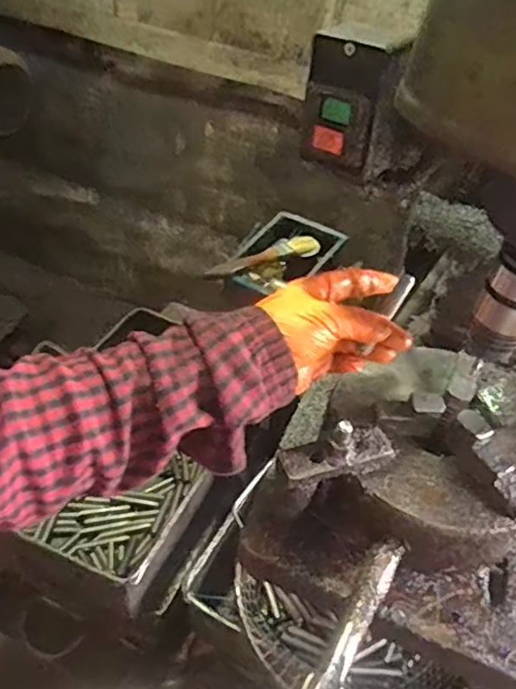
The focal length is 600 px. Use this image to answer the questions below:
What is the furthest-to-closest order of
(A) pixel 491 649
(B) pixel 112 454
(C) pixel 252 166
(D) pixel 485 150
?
(C) pixel 252 166
(A) pixel 491 649
(B) pixel 112 454
(D) pixel 485 150

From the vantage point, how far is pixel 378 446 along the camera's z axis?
49.2cm

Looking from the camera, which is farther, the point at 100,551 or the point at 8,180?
the point at 8,180

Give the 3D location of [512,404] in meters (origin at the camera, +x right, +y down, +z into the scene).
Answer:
(0.227, 0.053, 0.548)

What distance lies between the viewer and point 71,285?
85.36 inches

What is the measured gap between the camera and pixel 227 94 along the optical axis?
1.400 metres

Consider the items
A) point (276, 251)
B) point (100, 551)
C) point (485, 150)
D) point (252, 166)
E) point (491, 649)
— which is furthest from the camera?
point (252, 166)

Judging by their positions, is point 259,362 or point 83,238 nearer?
point 259,362

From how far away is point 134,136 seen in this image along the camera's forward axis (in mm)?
1615

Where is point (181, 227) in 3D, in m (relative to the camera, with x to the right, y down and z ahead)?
(-0.230, -0.352, 1.791)

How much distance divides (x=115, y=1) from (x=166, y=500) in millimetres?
1092

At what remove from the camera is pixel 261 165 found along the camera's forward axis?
1536 millimetres

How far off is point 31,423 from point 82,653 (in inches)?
28.33

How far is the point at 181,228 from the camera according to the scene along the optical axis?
1.793 metres

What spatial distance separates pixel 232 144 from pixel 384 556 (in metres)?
1.242

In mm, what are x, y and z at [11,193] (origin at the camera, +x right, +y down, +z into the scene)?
(-777, -475, 1852)

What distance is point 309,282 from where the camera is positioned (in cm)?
48.4

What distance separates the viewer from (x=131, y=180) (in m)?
1.772

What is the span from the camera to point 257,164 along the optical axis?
1533 millimetres

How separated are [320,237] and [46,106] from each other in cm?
101.3

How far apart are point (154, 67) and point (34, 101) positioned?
0.323m

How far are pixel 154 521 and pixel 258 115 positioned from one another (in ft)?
3.220

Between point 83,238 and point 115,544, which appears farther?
point 83,238
